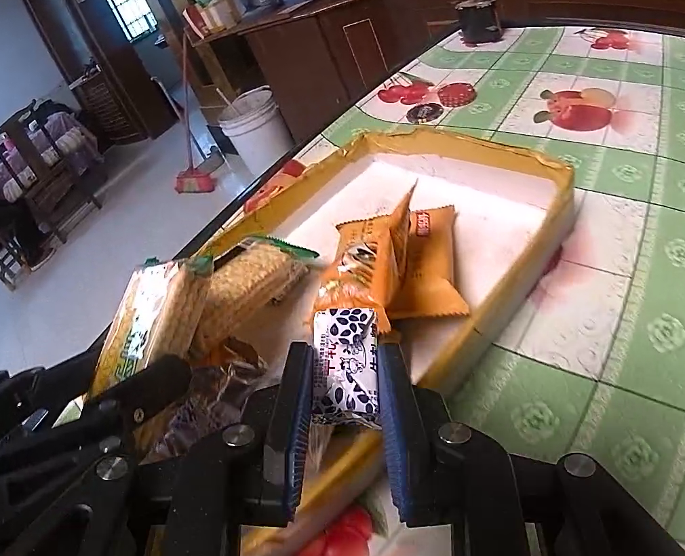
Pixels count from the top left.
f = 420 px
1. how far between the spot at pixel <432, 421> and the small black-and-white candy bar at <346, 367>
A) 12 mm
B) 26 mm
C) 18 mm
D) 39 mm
D) 39 mm
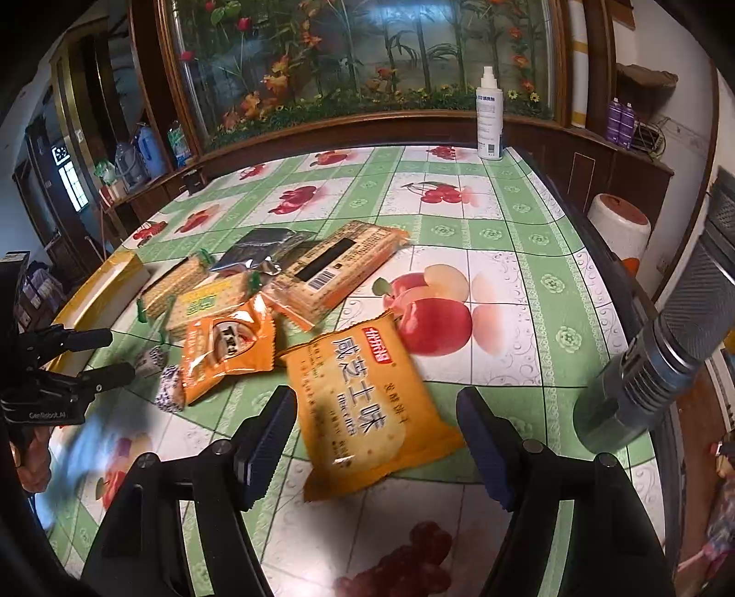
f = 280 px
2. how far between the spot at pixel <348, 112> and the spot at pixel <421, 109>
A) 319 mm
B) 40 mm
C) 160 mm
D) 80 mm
A) 319 mm
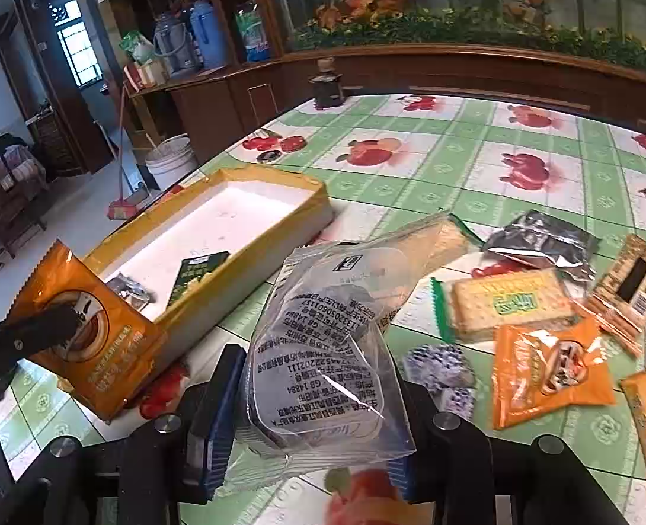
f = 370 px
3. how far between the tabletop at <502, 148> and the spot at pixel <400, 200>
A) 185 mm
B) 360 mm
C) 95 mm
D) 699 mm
A) 185 mm
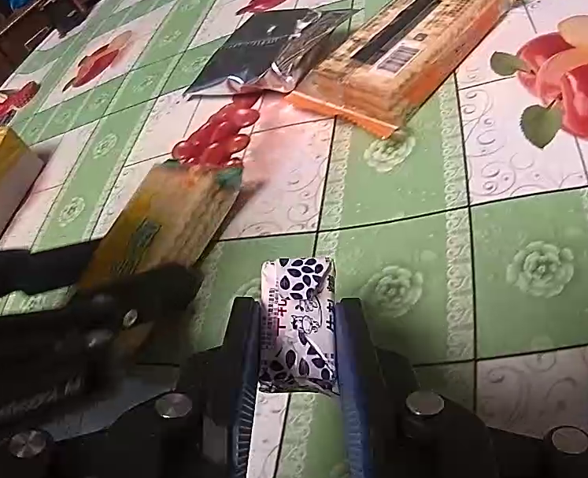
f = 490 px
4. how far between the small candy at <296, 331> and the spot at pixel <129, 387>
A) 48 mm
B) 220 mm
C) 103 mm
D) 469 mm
C) 103 mm
